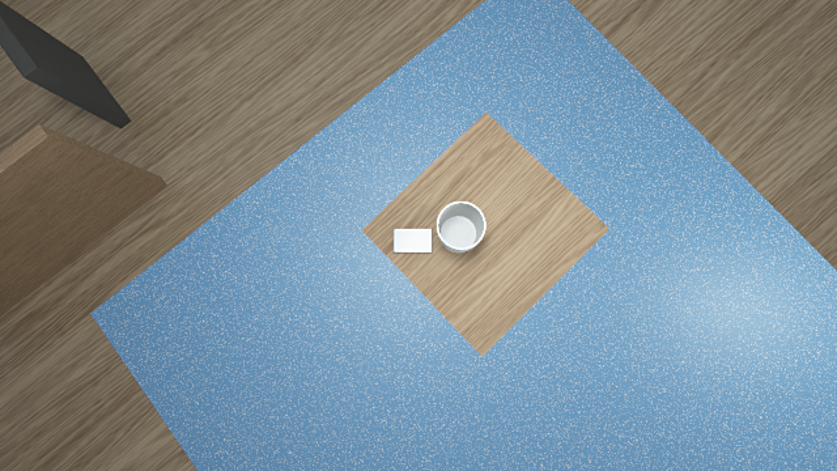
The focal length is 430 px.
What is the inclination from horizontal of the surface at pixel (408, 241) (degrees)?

0

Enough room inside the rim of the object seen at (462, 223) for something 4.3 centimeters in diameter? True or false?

True.

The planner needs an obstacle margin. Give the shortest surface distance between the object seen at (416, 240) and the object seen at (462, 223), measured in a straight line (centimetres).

1.2

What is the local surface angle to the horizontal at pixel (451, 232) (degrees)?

0

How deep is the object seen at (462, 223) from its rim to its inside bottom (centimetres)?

9.9

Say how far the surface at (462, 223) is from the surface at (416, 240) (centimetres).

9.5

